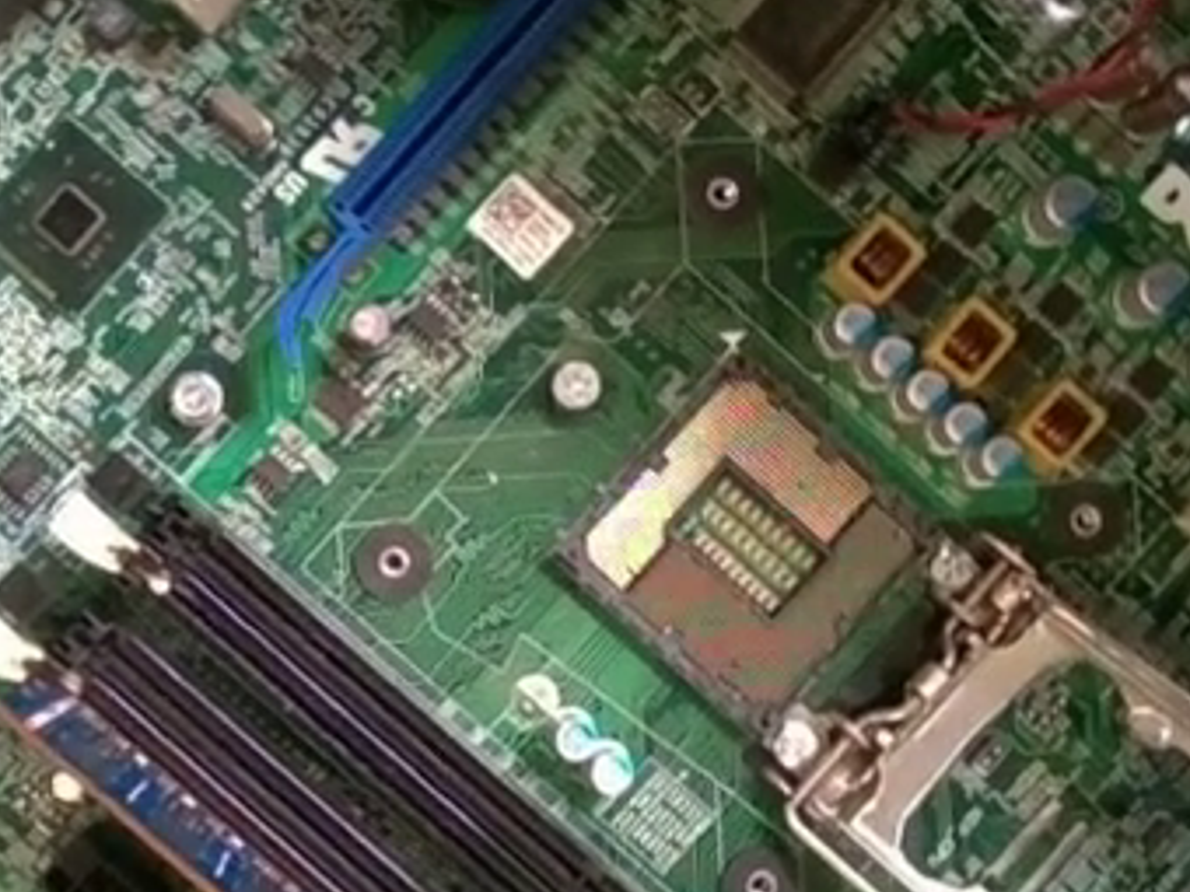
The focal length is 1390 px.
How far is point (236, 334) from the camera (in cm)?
21.1
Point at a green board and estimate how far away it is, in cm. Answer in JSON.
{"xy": [435, 435], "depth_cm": 21.1}
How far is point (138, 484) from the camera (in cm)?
19.2
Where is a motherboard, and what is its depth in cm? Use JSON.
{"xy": [659, 372], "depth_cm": 21.2}
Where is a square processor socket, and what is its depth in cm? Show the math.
Position in the image: (747, 547)
Edge pixels: (648, 456), (842, 639)
Apparent size = √((842 − 648)² + (639 − 456)²) = 267 px
Physical size ≈ 4.1 cm
Depth = focal length × physical size / apparent size = 1390 × 4.1 / 267 = 21.3 cm
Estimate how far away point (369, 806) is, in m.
0.210
